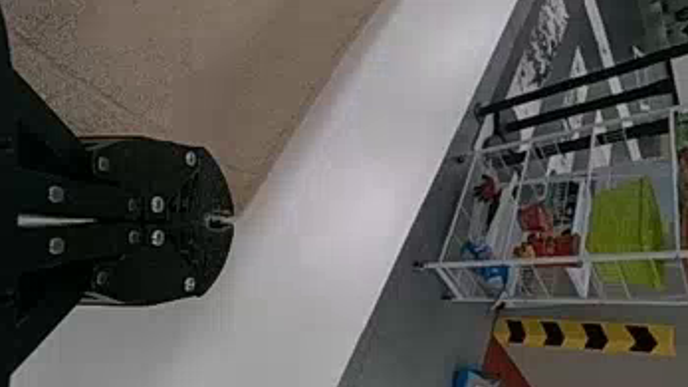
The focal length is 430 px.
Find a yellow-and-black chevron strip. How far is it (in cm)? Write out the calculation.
Position in the image: (617, 338)
Edges: (494, 331), (672, 341)
Size in pixels = sqrt((672 - 494)^2 + (341 - 331)^2) = 178 px
True size: about 80.3 cm
Depth = focal length * true size / size in pixels = 430 * 80.3 / 178 = 194.0 cm
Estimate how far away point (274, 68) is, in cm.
36.5
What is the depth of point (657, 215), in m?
1.527
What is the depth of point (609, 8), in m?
6.145
